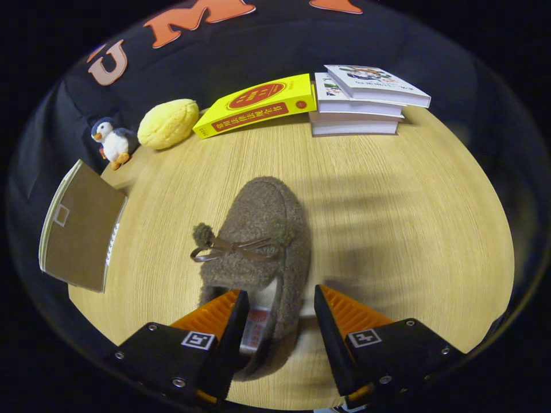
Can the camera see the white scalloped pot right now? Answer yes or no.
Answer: no
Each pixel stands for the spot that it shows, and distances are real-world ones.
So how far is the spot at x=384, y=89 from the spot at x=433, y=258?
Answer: 284 mm
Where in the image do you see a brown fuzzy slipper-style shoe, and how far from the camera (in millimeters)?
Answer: x=258, y=235, 147 mm
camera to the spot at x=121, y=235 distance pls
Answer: 293 mm
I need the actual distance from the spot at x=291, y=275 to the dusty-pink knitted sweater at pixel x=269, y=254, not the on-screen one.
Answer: not in frame
